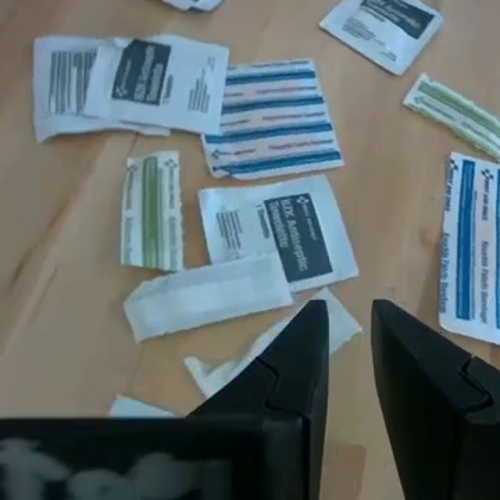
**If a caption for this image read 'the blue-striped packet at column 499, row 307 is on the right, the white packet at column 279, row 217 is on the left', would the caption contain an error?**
No

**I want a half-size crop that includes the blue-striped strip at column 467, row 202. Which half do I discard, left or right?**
Left

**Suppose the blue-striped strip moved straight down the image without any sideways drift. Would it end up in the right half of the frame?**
Yes

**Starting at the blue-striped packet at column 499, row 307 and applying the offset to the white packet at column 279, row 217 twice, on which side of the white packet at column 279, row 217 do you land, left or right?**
Left

